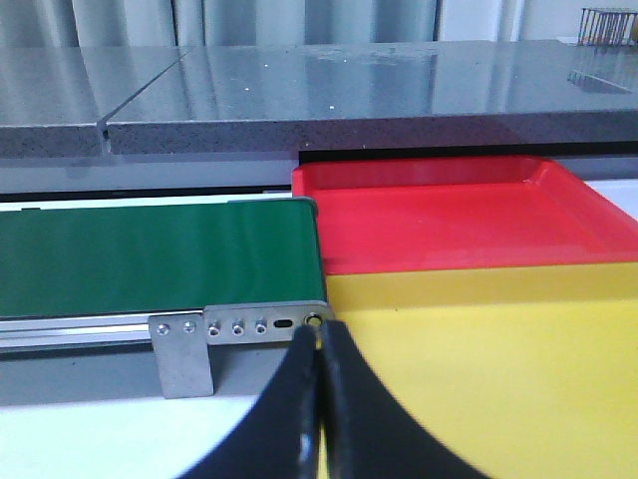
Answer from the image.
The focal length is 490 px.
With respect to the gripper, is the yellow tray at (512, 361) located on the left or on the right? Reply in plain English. Aligning the TCP with the yellow tray at (512, 361) requires a shift to the right.
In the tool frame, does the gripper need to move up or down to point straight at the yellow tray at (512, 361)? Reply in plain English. In the gripper frame, pointing straight at the yellow tray at (512, 361) requires the gripper to move down.
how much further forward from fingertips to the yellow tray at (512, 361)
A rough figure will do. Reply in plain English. The remaining forward travel before the fingers are even with the yellow tray at (512, 361) is 0.20 meters.
